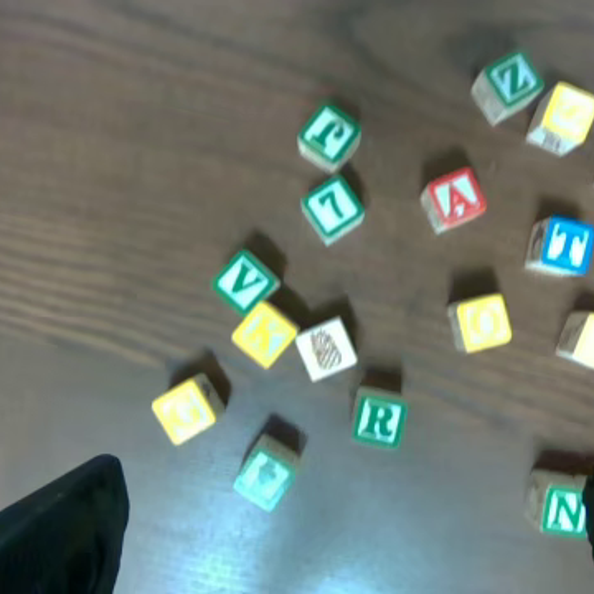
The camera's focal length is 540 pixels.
Prompt: Give your best guess for how wide the red-edged cube at 452,197 is.
A. 0.4 cm B. 0.8 cm C. 3.6 cm D. 1.7 cm
Response: C.

Prompt: To grasp the yellow cube at 266,332, what opening width is needed?
A. 2.9 cm B. 5.9 cm C. 11.7 cm D. 1.5 cm
Response: A.

